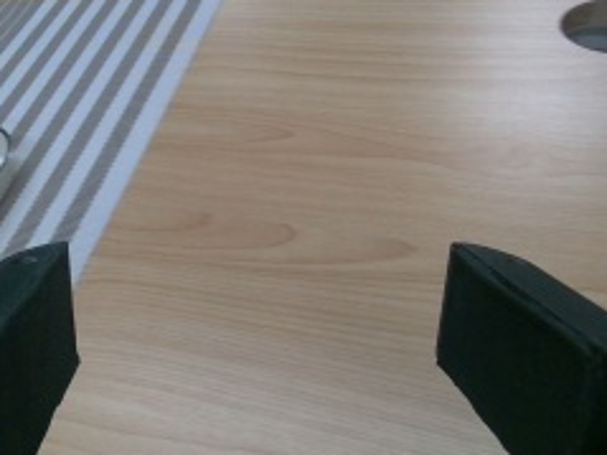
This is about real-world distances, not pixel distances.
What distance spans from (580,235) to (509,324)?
0.173m

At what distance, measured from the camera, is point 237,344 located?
21.6 centimetres

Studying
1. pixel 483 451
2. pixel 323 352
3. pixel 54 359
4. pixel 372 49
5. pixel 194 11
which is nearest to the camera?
pixel 54 359

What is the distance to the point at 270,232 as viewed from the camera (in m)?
0.251

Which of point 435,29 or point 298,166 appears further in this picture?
point 435,29

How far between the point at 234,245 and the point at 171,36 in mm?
184

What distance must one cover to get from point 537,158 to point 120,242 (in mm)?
193

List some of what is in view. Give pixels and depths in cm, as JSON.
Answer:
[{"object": "placemat", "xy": [57, 54], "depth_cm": 36.0}]

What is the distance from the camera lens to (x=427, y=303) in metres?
0.223

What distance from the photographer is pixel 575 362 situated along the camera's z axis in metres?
0.073

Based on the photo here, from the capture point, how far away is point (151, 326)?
0.224m

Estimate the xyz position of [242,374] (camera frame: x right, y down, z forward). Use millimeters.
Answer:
(-24, 56, 208)

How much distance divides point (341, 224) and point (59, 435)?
0.145 m

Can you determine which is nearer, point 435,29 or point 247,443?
point 247,443

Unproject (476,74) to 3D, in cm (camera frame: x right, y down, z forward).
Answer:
(8.8, -7.9, 30.7)

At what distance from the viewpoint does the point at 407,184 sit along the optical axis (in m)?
0.263

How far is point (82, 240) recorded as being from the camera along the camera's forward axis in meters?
0.255

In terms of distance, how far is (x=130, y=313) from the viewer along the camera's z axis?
0.747ft
